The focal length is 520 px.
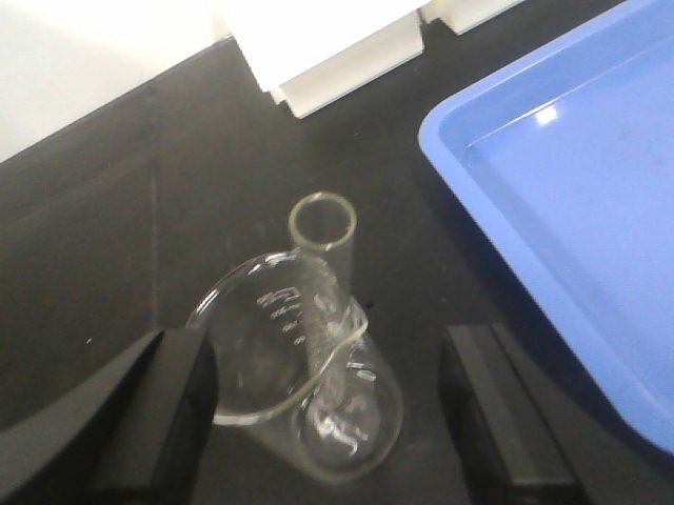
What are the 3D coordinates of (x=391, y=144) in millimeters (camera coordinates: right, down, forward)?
(54, -68, 401)

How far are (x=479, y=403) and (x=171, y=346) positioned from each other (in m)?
0.060

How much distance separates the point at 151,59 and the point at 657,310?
61.7 cm

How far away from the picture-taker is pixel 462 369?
9.9cm

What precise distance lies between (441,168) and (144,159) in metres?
0.362

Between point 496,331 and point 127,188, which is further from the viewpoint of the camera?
point 127,188

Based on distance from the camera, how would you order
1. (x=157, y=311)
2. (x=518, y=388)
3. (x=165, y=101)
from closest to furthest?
1. (x=518, y=388)
2. (x=157, y=311)
3. (x=165, y=101)

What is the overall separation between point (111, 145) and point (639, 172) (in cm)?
54.0

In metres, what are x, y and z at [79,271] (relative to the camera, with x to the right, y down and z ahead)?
(-0.220, 0.036, 0.473)

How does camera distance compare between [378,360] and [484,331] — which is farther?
[378,360]

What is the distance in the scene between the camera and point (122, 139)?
24.11 inches

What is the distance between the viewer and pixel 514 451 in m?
0.078

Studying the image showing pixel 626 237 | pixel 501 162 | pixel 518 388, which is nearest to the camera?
pixel 518 388

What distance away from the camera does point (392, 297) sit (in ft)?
1.021

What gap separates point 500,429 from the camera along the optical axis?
0.271ft

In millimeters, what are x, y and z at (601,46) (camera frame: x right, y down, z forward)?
(182, -121, 337)

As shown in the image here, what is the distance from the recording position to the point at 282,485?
0.883 feet

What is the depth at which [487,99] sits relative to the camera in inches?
13.53

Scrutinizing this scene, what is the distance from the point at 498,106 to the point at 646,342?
177 millimetres

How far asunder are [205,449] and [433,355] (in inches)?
5.59

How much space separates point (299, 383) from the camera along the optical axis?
26.7 centimetres

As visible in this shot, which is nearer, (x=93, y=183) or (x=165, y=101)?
(x=93, y=183)

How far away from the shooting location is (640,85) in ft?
1.087
